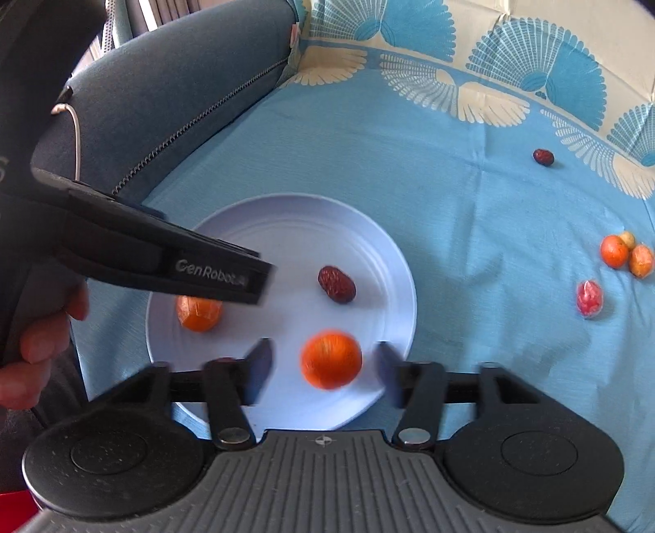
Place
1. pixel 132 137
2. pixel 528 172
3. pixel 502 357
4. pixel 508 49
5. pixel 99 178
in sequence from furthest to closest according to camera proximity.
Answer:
1. pixel 508 49
2. pixel 528 172
3. pixel 132 137
4. pixel 99 178
5. pixel 502 357

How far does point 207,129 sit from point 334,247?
263 millimetres

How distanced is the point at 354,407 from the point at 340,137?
299mm

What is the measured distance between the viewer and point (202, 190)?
0.958 ft

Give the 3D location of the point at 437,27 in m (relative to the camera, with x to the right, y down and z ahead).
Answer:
(0.187, -0.414, 0.364)

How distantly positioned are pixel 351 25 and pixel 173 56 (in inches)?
12.62

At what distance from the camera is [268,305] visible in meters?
0.227

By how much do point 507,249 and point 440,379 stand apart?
0.224 m

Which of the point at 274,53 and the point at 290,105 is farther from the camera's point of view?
the point at 274,53

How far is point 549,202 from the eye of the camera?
10.98 inches

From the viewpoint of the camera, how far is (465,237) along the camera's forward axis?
0.260 m

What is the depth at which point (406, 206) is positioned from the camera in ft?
0.928

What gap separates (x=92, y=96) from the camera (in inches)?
8.07

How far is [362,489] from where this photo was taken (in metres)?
0.043

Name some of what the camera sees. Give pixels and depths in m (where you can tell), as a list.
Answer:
- tangerine (332,360): 0.136 m
- dark red date (337,284): 0.219 m
- small wrapped orange fruit (198,313): 0.201 m
- pale plate (369,229): 0.238 m
- red wrapped fruit (589,297)

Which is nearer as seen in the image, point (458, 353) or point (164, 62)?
point (458, 353)

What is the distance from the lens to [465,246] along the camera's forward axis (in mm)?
255

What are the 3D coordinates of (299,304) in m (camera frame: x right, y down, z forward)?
(-0.019, 0.022, 0.226)
